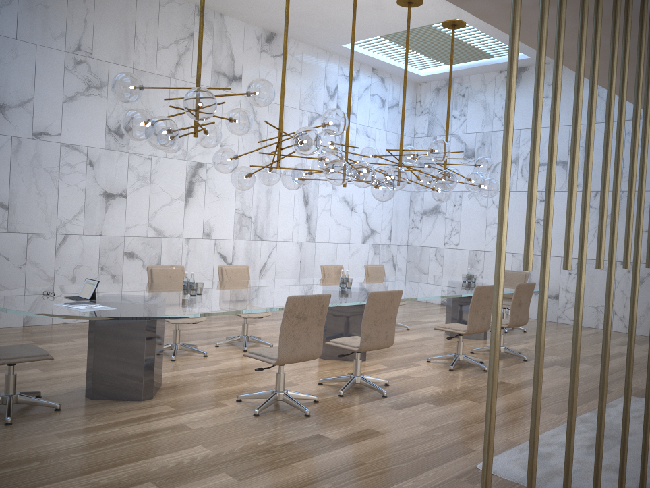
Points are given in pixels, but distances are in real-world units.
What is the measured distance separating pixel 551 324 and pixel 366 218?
167 inches

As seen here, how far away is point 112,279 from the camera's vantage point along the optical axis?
29.0ft

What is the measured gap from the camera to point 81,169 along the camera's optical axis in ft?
27.6

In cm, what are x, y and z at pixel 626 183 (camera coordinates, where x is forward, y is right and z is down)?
(1058, 533, -106)

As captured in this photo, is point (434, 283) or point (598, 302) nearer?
point (434, 283)

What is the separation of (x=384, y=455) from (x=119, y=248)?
6.05 meters

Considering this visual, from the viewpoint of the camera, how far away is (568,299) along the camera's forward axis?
11.3 meters

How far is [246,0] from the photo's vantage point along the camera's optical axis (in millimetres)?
9247

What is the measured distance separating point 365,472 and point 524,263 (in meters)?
2.75

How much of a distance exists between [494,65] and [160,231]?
7378 millimetres

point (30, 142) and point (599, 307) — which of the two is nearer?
point (30, 142)

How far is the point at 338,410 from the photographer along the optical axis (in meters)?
5.12

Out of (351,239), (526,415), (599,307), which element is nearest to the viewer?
(526,415)

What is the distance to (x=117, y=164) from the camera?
346 inches

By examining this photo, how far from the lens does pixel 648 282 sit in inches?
406

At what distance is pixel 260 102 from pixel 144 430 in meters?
3.19

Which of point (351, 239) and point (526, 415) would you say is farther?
point (351, 239)

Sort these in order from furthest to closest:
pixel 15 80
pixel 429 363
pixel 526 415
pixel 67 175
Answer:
pixel 67 175, pixel 15 80, pixel 429 363, pixel 526 415

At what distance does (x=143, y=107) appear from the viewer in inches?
356

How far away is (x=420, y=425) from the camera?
4834 mm

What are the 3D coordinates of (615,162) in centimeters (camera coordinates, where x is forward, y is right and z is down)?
(190, 92, -26)

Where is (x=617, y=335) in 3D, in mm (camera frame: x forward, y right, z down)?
(10270, 5023, 1560)

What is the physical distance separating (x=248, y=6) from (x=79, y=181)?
3.83 m
